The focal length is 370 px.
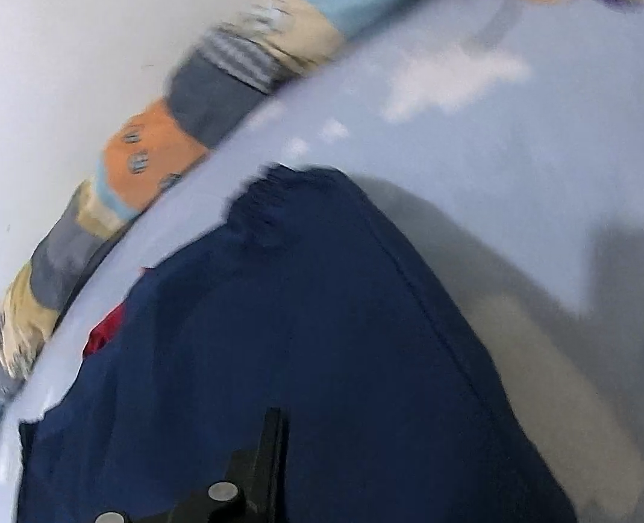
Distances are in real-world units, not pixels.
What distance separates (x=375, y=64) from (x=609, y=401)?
0.402 m

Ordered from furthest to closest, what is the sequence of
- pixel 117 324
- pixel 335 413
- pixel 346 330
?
pixel 117 324 > pixel 346 330 > pixel 335 413

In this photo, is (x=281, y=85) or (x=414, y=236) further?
(x=281, y=85)

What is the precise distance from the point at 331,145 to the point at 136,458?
11.05 inches

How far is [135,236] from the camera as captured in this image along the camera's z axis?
1.848 ft

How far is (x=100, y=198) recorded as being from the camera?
1.796 feet

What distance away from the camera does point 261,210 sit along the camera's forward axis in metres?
0.260

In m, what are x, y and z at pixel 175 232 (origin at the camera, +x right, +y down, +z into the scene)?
(-0.182, -0.041, 0.443)

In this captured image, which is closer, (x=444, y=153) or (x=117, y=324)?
(x=444, y=153)

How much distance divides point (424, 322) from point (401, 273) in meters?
0.028

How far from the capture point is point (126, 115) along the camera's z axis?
915 millimetres

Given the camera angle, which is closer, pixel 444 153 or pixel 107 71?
pixel 444 153

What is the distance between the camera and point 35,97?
0.766 m

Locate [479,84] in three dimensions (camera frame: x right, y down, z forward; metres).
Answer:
(0.119, -0.138, 0.243)

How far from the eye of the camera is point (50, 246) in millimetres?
574

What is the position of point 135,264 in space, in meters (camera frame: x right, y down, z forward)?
(-0.261, -0.003, 0.482)

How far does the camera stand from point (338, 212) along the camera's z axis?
8.28 inches

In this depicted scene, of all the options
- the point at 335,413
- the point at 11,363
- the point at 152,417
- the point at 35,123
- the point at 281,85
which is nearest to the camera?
the point at 335,413

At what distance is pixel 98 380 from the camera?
282 mm

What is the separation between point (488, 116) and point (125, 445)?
31.1 cm

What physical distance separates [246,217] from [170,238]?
22.6cm

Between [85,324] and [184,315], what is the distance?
1.302 ft

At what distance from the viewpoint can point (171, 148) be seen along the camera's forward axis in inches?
20.66
